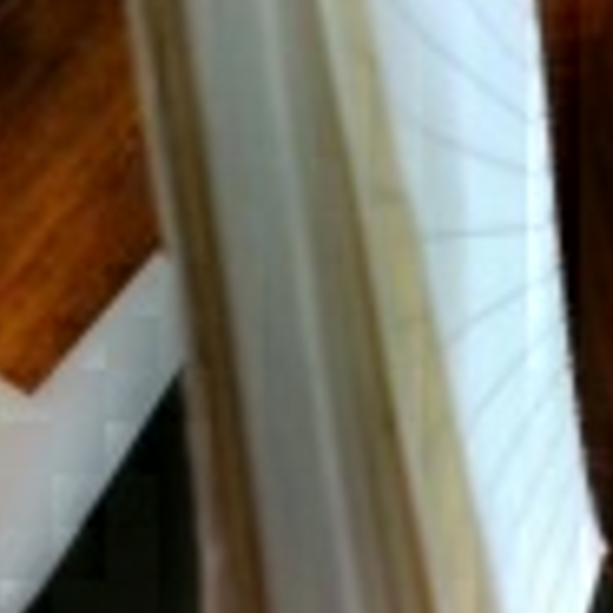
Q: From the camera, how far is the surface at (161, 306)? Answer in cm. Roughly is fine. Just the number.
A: 43
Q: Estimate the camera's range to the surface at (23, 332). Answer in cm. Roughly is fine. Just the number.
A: 33
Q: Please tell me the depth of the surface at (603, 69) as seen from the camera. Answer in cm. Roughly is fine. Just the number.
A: 30
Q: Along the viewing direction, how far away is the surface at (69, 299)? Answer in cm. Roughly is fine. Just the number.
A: 35
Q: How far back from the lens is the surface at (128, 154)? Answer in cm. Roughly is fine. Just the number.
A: 32
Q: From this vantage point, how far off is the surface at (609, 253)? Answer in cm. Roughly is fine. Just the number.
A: 31
